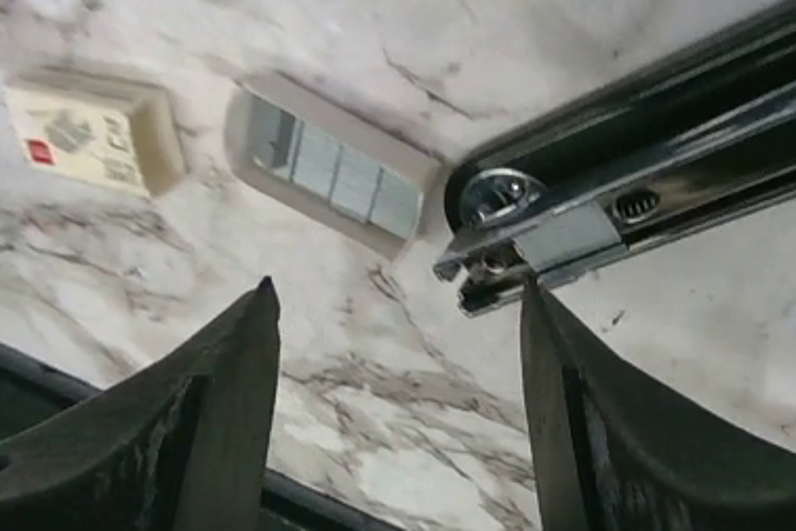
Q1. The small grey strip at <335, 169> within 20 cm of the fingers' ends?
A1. Yes

